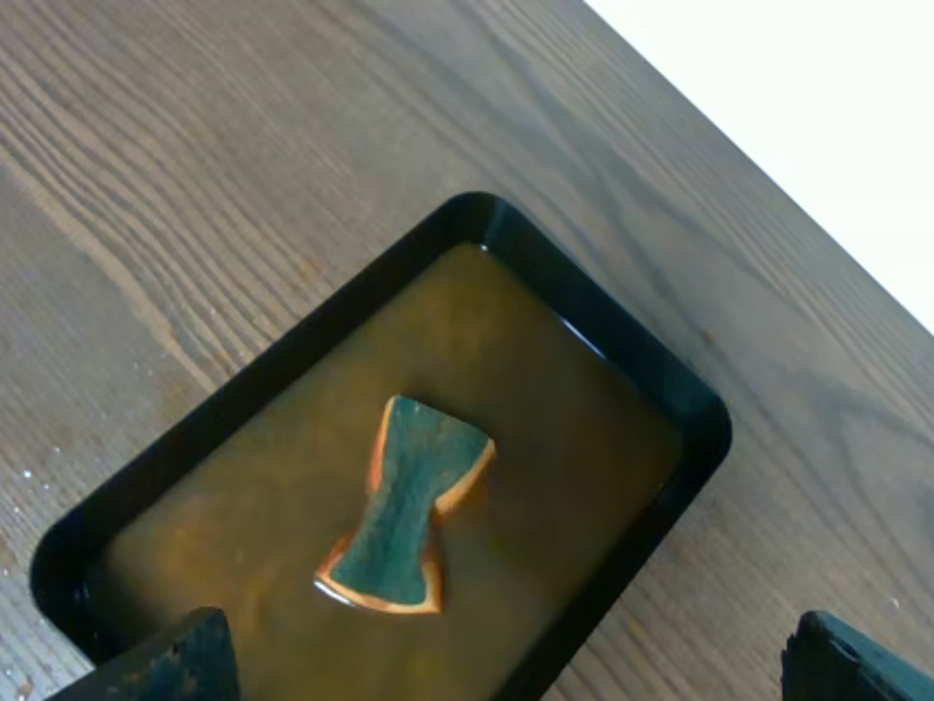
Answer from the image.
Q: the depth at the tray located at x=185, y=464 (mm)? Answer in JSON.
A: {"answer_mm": 316}
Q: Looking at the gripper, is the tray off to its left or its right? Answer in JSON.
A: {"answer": "left"}
